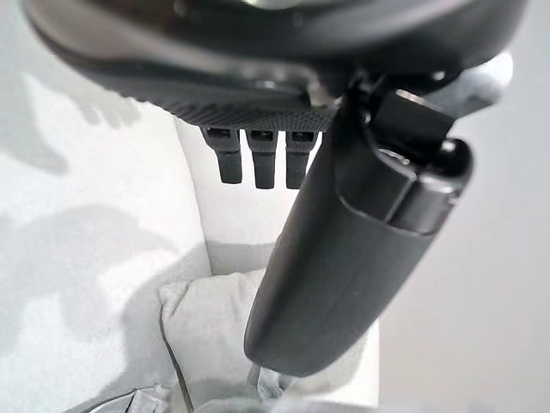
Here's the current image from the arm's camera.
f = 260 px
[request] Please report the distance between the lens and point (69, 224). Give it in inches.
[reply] 9.6
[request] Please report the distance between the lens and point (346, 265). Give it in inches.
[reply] 2.6
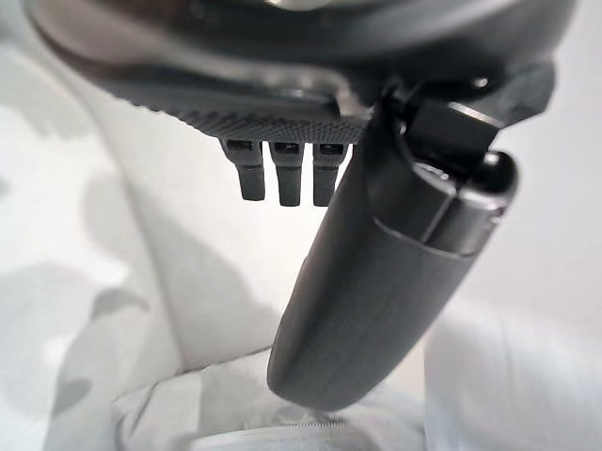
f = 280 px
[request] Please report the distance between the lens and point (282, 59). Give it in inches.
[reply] 1.9
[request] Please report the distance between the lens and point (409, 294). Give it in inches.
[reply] 2.6
